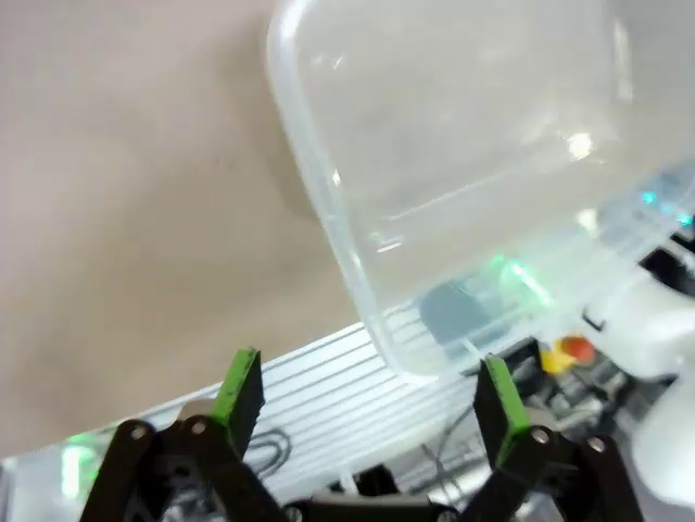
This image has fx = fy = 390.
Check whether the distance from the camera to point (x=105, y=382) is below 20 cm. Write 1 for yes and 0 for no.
0
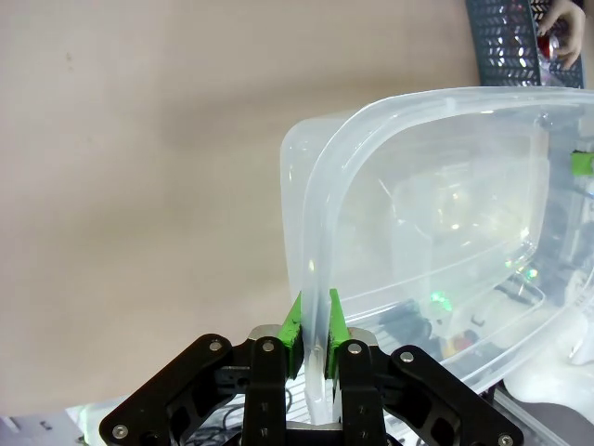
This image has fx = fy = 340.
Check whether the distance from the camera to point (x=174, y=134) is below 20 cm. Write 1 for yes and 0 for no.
0
